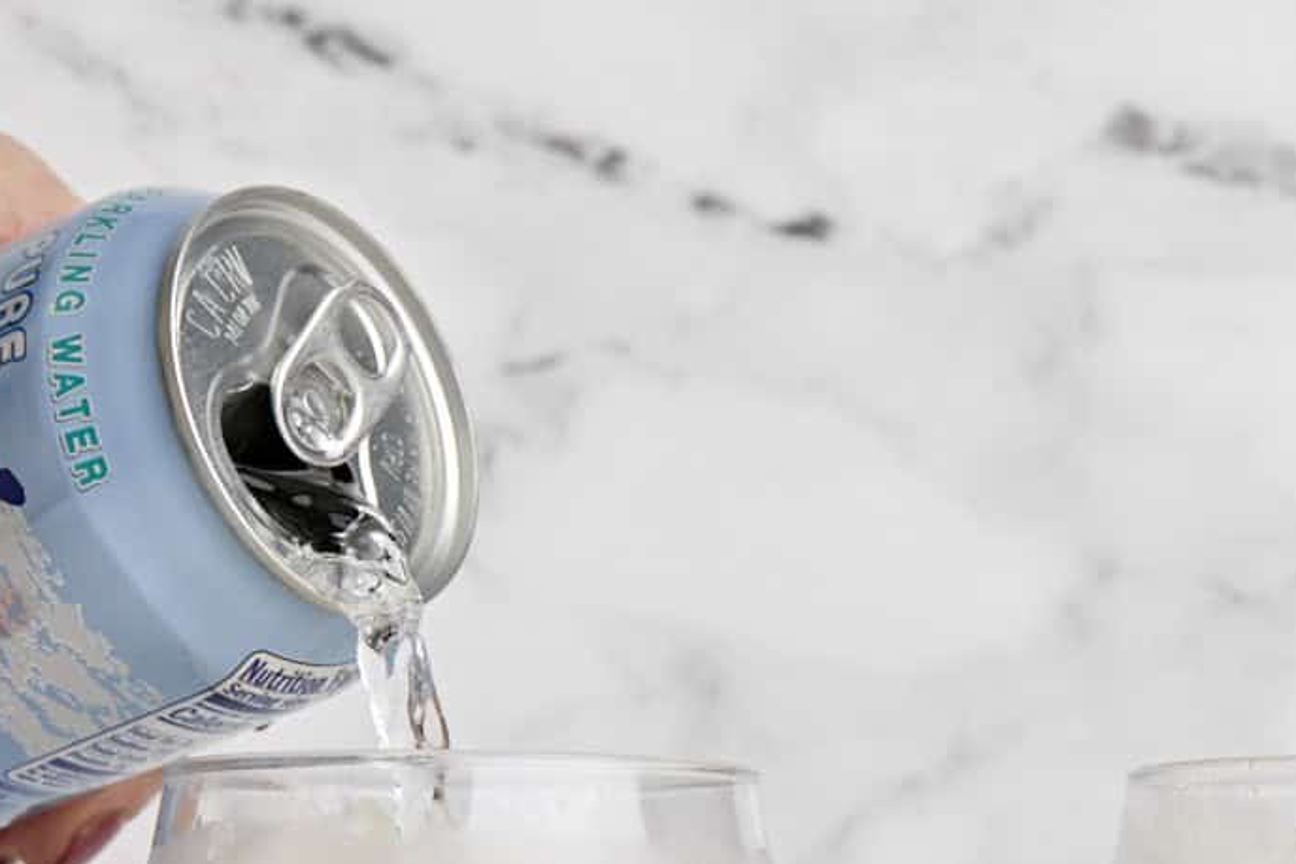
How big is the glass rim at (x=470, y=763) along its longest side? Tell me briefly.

Estimated 2.8 in.

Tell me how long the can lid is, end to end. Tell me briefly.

It comes to about 2.3 in.

